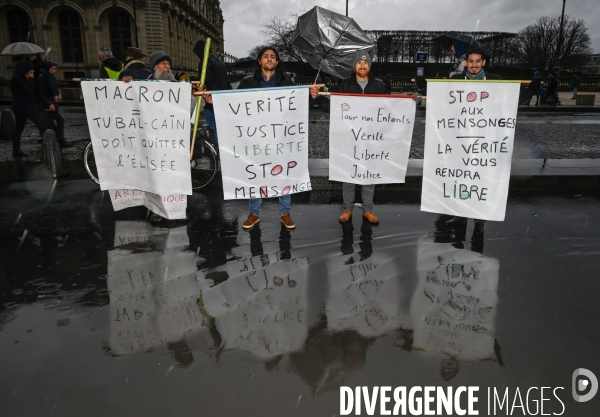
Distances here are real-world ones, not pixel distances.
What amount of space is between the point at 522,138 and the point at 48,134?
1146 cm

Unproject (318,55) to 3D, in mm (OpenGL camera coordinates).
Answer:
(274, 2270, -7570)

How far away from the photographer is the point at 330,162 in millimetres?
6105

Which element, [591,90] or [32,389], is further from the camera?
[591,90]

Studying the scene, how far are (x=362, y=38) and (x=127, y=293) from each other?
16.3 ft

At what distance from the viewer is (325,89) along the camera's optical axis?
6629mm

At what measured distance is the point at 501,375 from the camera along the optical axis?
3080 millimetres

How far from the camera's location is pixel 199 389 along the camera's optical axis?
294cm

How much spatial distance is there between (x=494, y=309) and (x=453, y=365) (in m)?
0.93

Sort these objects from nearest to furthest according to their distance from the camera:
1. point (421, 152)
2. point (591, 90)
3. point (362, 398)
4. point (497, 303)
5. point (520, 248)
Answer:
point (362, 398) → point (497, 303) → point (520, 248) → point (421, 152) → point (591, 90)

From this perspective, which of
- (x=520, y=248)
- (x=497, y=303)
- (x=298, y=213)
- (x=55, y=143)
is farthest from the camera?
(x=55, y=143)

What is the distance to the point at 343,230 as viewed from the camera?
5906 mm

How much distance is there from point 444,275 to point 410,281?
1.19ft

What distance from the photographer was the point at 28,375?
3.05 m

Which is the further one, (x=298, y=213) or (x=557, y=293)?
(x=298, y=213)

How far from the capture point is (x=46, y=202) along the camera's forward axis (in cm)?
705

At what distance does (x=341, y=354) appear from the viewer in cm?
331

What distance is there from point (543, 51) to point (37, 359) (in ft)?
282

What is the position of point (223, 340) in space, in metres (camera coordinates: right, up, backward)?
(-0.52, -0.89, -3.46)

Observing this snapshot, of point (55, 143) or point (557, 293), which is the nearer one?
point (557, 293)

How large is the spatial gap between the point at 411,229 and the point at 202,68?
3260mm

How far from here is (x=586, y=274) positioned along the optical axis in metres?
4.58

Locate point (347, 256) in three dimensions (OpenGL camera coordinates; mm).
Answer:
(472, -477, -5066)
